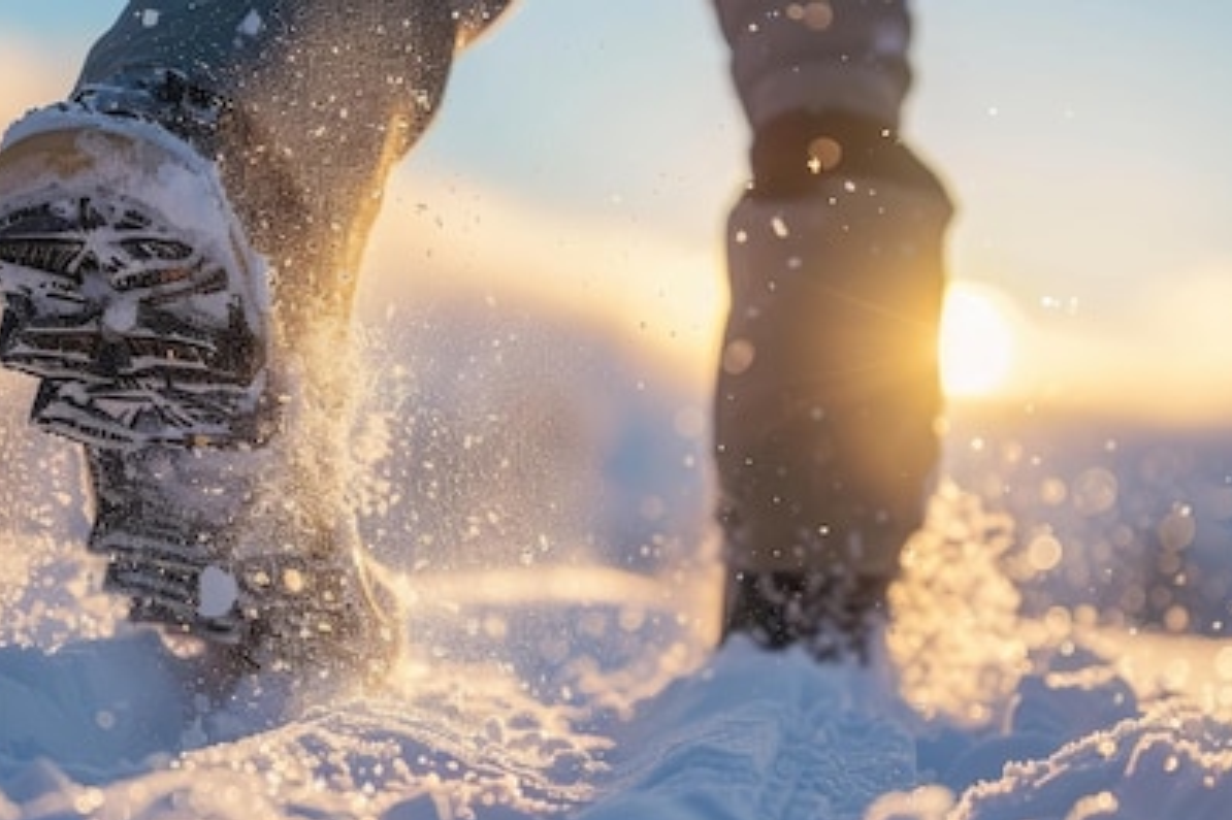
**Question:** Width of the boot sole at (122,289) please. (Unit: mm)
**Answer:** I'd put it at 102mm.

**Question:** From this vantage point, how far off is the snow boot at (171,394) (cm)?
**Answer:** It's 65.3cm away.

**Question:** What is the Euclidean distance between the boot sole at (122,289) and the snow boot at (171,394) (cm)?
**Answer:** roughly 4.7cm

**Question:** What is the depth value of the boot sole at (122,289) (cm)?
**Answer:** I'd estimate 62.7cm.

